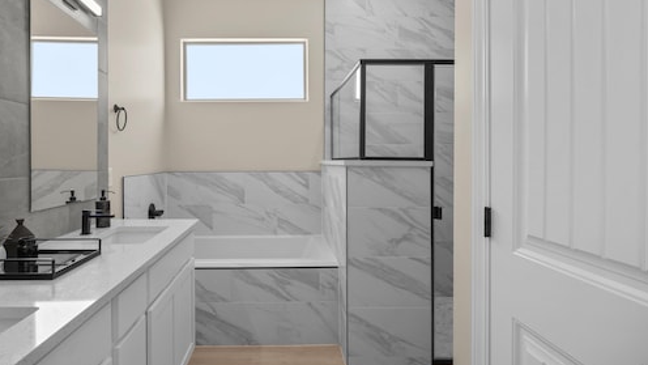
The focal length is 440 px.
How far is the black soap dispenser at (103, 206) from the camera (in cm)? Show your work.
Opposite edges: (102, 189), (104, 228)
Physical size ≈ 21.6 cm
Apparent size = √((104 - 102)² + (228 - 189)²) = 39 px
Distance = focal length × physical size / apparent size = 440 × 21.6 / 39 = 243.7 cm
